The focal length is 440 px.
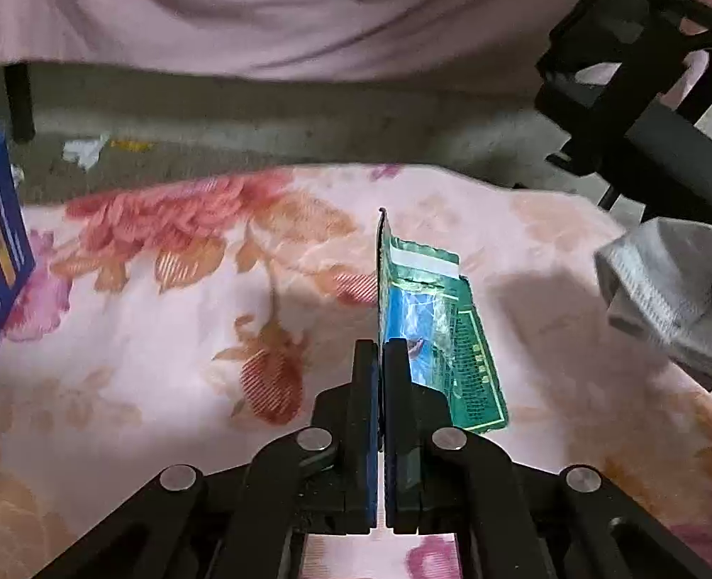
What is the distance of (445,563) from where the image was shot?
0.128 m

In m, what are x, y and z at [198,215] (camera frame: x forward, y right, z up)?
(0.217, -0.083, 0.037)

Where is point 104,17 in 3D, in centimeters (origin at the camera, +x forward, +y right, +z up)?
(65.8, -53.2, 54.0)

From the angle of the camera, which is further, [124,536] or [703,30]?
[703,30]

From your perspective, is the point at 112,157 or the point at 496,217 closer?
the point at 496,217

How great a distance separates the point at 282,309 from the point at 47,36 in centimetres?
95.9

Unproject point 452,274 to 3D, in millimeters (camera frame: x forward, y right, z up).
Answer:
(151, 34, 5)

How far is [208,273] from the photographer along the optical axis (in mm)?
190

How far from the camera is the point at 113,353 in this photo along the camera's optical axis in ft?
0.500

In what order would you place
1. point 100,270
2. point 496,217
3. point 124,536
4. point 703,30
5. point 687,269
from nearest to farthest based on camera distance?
point 124,536, point 687,269, point 100,270, point 496,217, point 703,30

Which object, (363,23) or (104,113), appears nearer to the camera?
(363,23)

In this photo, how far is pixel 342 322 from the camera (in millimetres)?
193

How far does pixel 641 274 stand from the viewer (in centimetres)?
15.3

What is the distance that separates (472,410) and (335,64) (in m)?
0.884

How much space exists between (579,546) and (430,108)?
3.607 ft

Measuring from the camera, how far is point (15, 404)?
0.411 feet

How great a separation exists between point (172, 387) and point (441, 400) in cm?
10.2

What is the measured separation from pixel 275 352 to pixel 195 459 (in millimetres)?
56

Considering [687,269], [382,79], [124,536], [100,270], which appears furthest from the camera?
[382,79]

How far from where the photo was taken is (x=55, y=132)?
3.116ft

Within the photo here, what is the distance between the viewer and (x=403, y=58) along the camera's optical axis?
2.780ft

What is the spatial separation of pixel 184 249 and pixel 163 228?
0.92 inches

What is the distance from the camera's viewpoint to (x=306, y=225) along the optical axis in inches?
8.67
